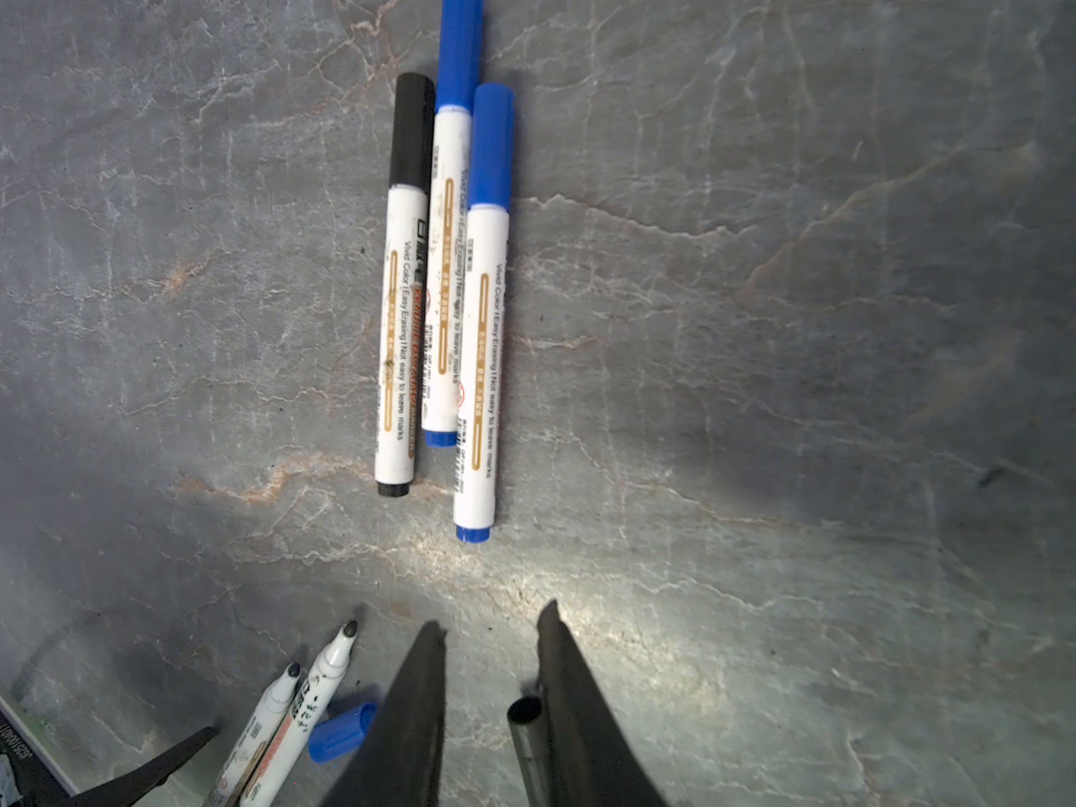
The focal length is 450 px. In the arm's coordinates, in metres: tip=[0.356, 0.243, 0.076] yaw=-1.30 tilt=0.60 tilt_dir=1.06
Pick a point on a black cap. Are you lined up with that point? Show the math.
Black cap: pixel (415, 88)
Spot straight below the gripper: (569, 540)
Error right in the image ~ -0.051 m
Error up in the image ~ 0.142 m
Image right, in the arm's axes = (cos(yaw), sin(yaw)) = (cos(-1.30), sin(-1.30)) = (0.267, -0.964)
Image up, in the arm's axes = (-sin(yaw), cos(yaw)) = (0.964, 0.267)
Move = error right * image right + error up * image up = -0.051 * (0.267, -0.964) + 0.142 * (0.964, 0.267) = (0.123, 0.087) m
Target = tip + move = (0.356, 0.243) + (0.123, 0.087) = (0.479, 0.330) m
Length of the move = sqrt(0.123**2 + 0.087**2) = 0.151 m
Lined up (within 0.02 m)? 0.151 >= 0.02, so no
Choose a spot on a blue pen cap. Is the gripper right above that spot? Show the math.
Blue pen cap: pixel (339, 735)
Spot straight below the gripper: (569, 540)
Error right in the image ~ -0.093 m
Error up in the image ~ -0.088 m
Image right, in the arm's axes = (cos(yaw), sin(yaw)) = (cos(-1.30), sin(-1.30)) = (0.267, -0.964)
Image up, in the arm's axes = (-sin(yaw), cos(yaw)) = (0.964, 0.267)
Move = error right * image right + error up * image up = -0.093 * (0.267, -0.964) + (-0.088) * (0.964, 0.267) = (-0.110, 0.066) m
Target = tip + move = (0.356, 0.243) + (-0.110, 0.066) = (0.246, 0.309) m
Length of the move = sqrt((-0.110)**2 + 0.066**2) = 0.128 m
Lined up (within 0.02 m)? 0.128 >= 0.02, so no
